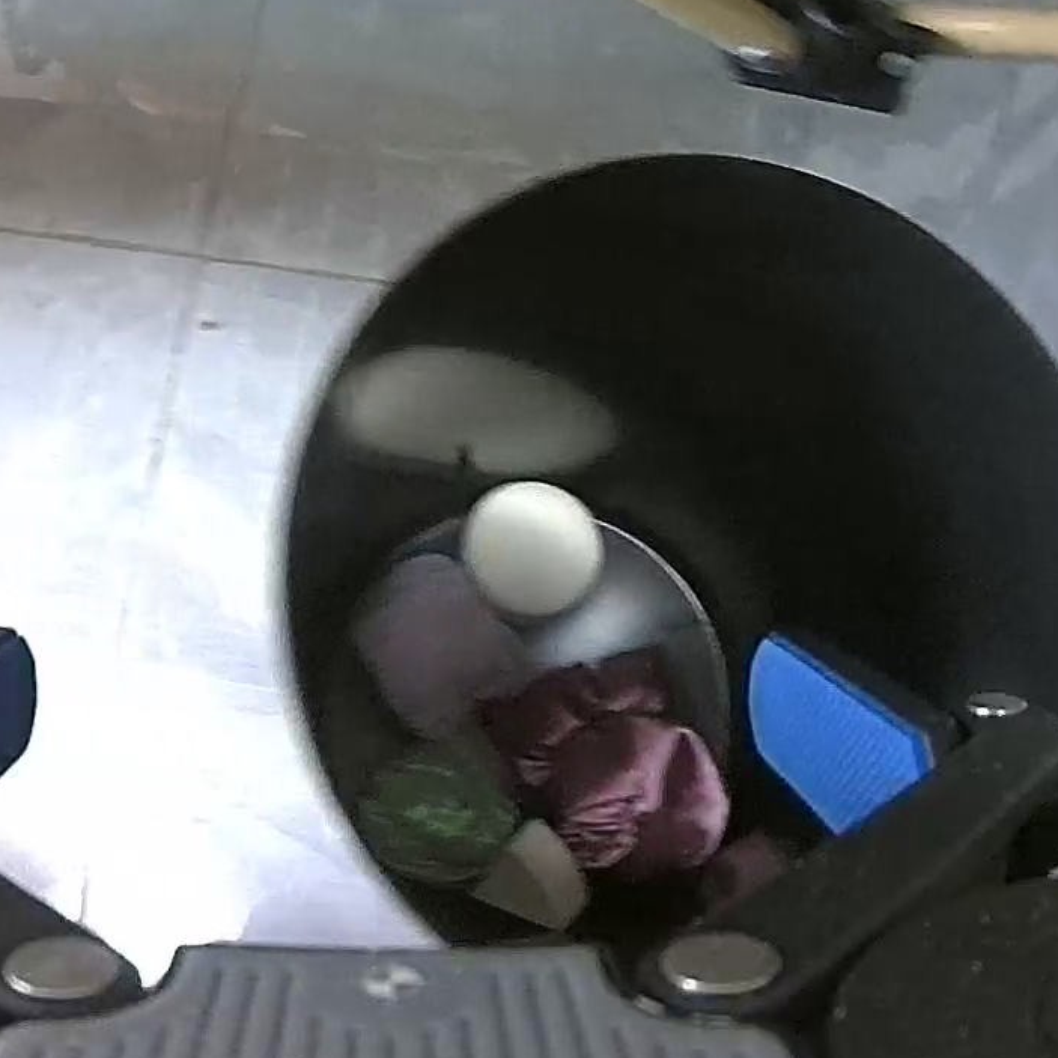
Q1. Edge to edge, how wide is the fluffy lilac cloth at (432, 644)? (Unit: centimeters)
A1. 5.2 cm

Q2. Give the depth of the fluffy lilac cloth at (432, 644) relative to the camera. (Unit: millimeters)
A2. 420 mm

